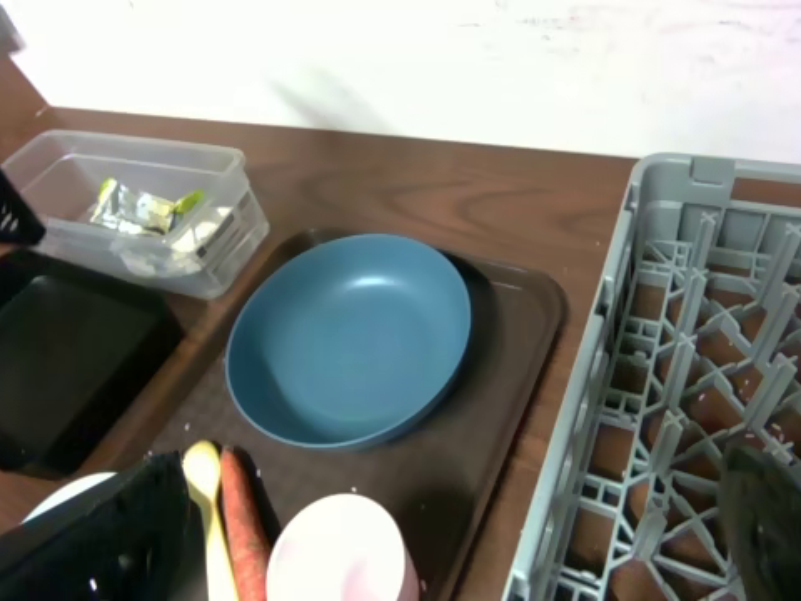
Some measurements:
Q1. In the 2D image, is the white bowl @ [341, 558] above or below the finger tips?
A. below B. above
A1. A

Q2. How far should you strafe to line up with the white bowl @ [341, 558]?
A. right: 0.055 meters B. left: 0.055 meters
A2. B

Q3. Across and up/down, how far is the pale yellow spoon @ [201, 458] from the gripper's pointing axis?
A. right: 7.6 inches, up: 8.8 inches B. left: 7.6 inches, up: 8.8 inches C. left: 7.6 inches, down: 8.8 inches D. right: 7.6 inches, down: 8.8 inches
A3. C

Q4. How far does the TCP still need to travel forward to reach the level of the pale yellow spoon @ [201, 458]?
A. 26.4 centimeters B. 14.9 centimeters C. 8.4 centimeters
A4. A

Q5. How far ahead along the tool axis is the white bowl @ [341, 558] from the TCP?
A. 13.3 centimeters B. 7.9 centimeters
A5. A

